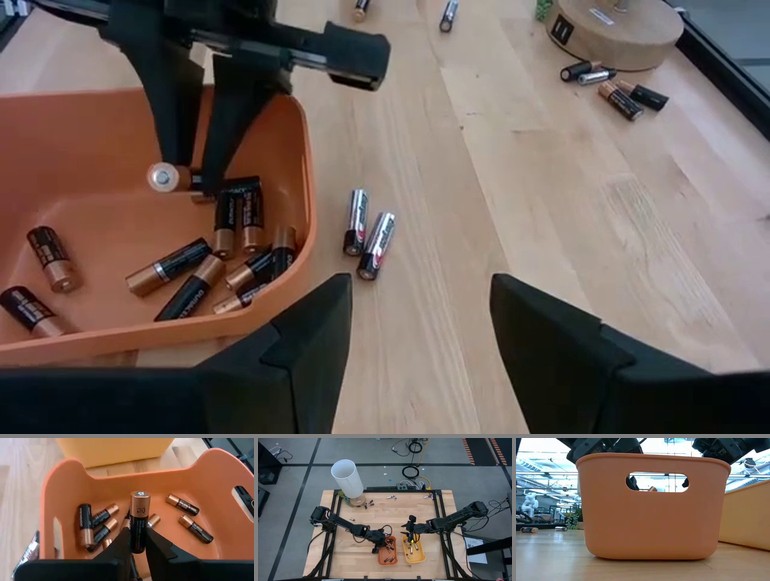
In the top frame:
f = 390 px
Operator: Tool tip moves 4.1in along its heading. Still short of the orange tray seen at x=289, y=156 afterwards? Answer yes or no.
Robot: yes
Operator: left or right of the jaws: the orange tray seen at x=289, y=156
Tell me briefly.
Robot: To center on the orange tray seen at x=289, y=156, the arm must translate left.
